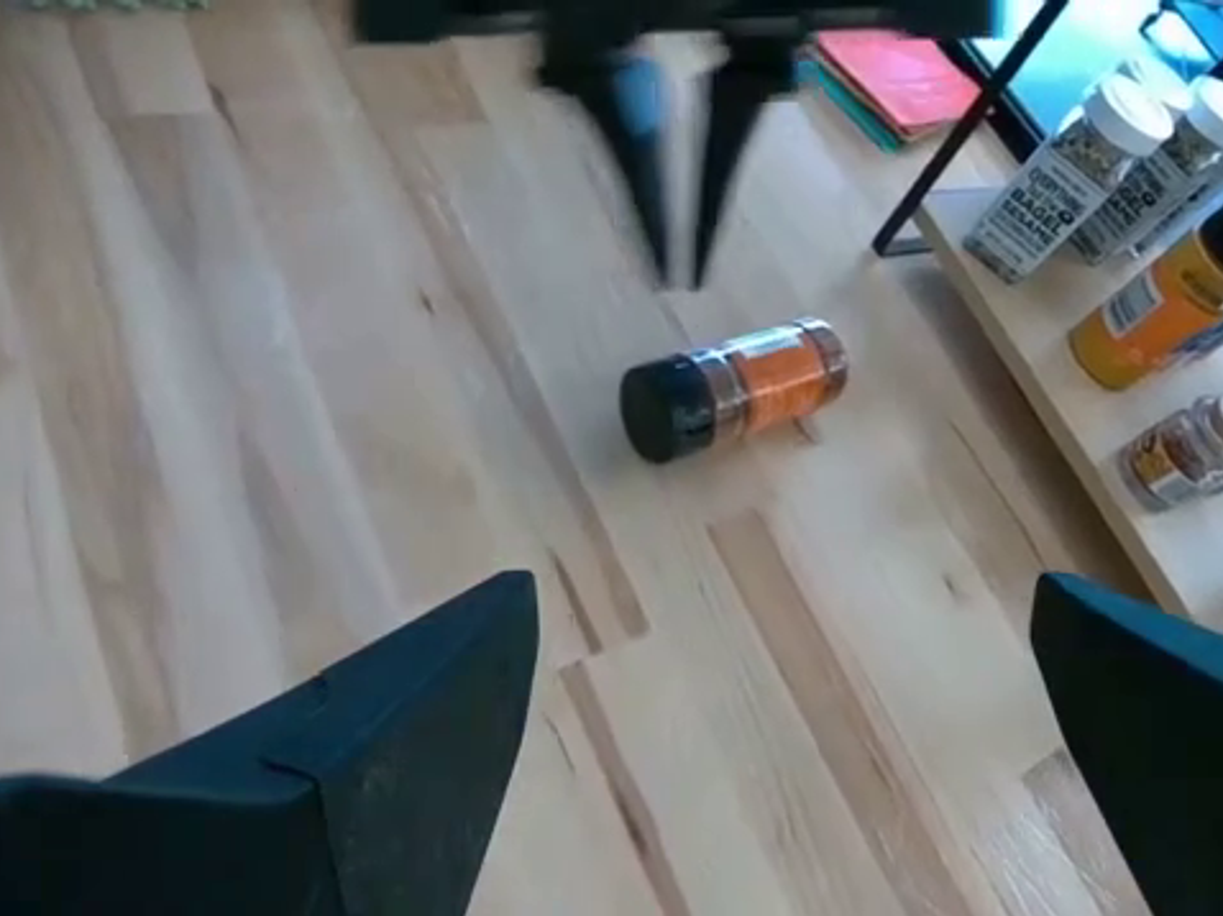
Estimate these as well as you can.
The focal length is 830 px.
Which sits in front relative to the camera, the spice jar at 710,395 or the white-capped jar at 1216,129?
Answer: the spice jar
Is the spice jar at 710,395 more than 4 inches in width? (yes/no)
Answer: no
